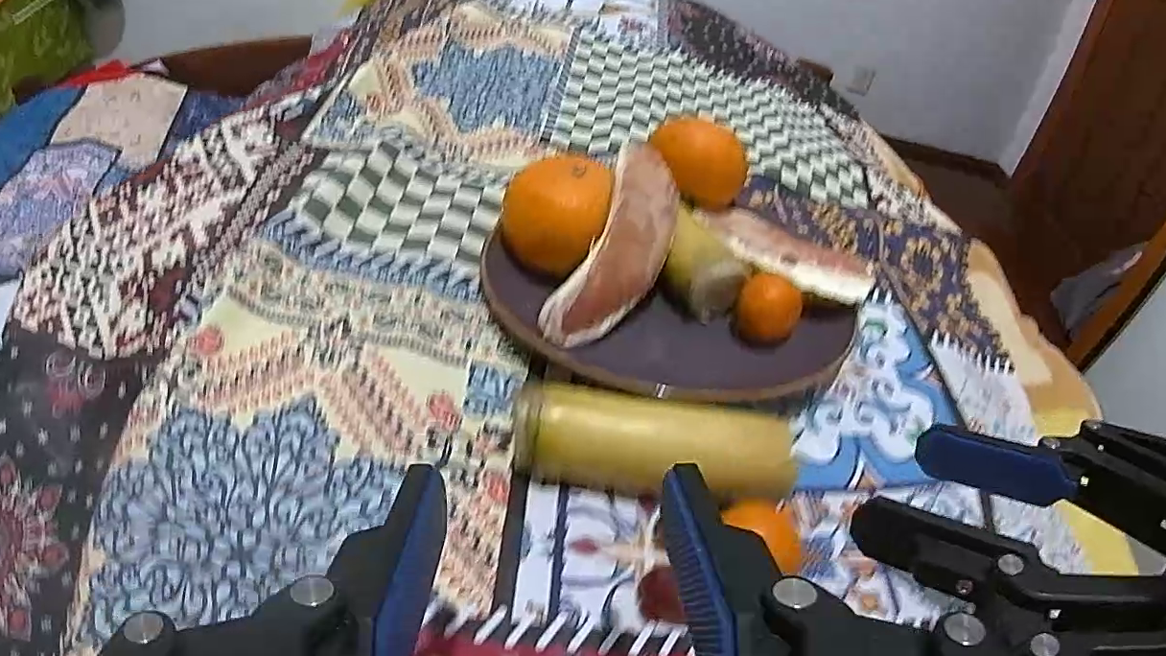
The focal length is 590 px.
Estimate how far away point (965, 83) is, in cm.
154.2
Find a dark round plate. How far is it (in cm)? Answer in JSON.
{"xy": [659, 350], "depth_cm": 26.6}
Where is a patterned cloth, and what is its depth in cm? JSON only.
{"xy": [232, 355], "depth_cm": 22.2}
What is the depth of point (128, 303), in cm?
25.0
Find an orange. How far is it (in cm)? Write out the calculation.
Location: (557, 199)
Edge pixels: (537, 271), (570, 154)
Apparent size = √((570 - 537)² + (271 - 154)²) = 122 px
Real size ≈ 6.0 cm
Distance = focal length × real size / apparent size = 590 × 6.0 / 122 = 29.0 cm
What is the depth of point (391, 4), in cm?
61.6
